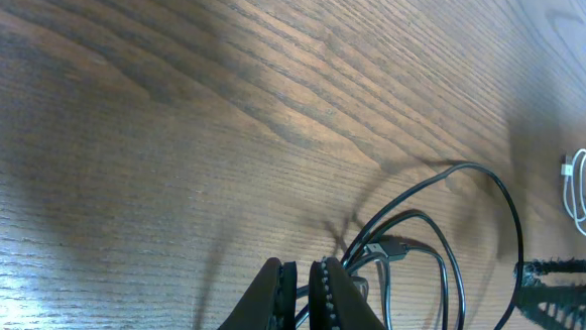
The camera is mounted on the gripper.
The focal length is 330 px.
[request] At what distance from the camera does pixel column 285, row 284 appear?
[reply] approximately 82 millimetres
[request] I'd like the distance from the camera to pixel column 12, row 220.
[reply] approximately 137 millimetres
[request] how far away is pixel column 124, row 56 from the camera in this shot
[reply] approximately 155 millimetres
